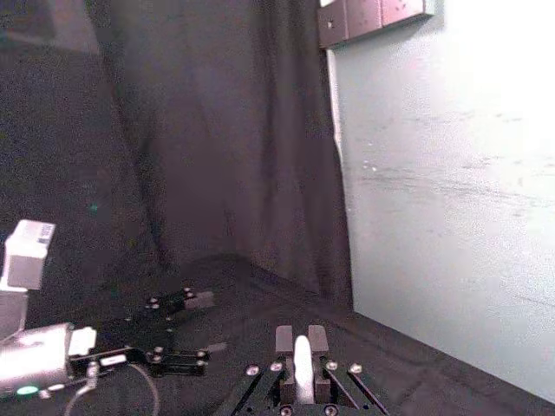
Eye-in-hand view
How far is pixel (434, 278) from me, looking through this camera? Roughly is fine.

78 cm.

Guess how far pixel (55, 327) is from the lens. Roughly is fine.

35 cm.

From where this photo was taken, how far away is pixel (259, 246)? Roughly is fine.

94 cm.

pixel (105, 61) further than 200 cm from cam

No.

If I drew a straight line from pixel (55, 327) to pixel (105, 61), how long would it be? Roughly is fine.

55 cm.

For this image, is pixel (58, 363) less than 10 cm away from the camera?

No.

